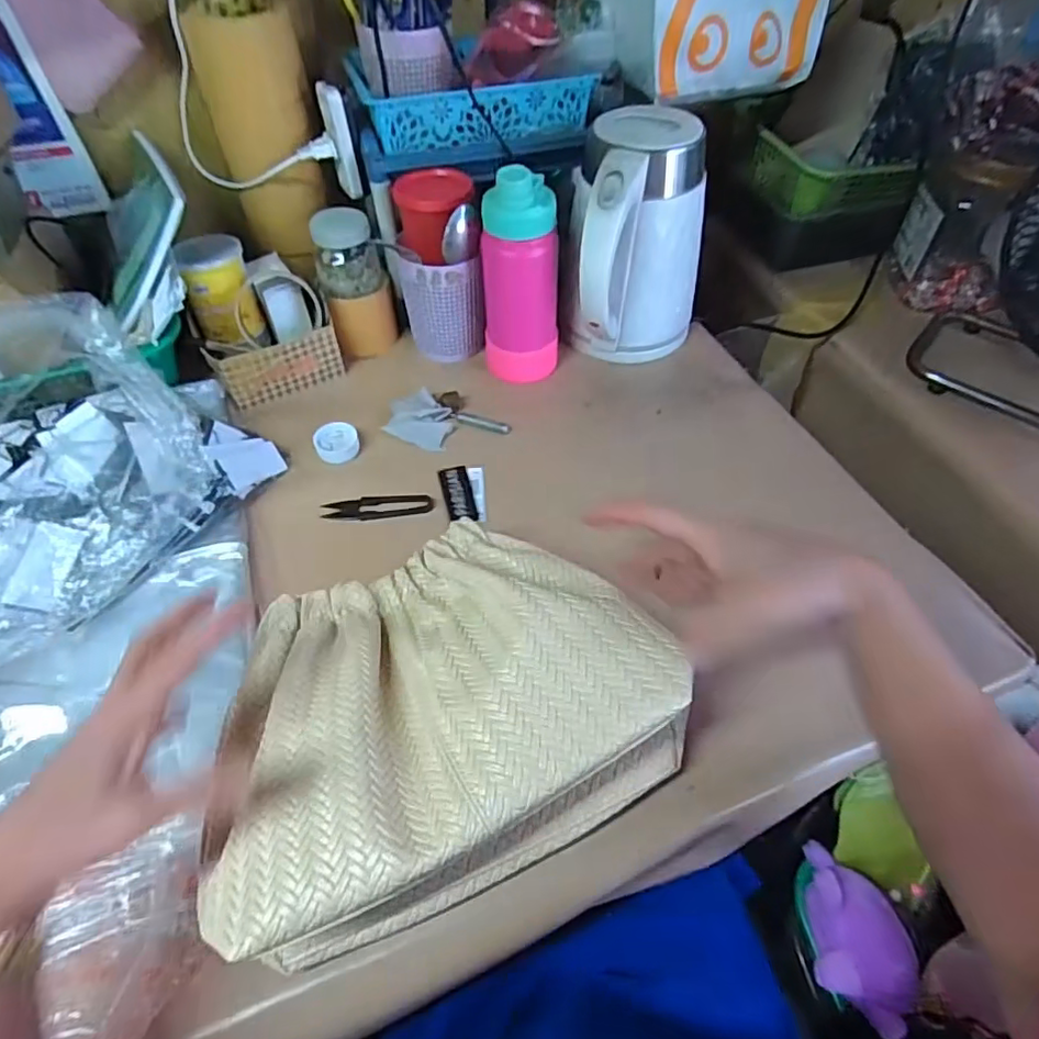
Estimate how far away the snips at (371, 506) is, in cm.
57.4
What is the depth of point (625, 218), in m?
0.568
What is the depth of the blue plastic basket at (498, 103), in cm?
66.4
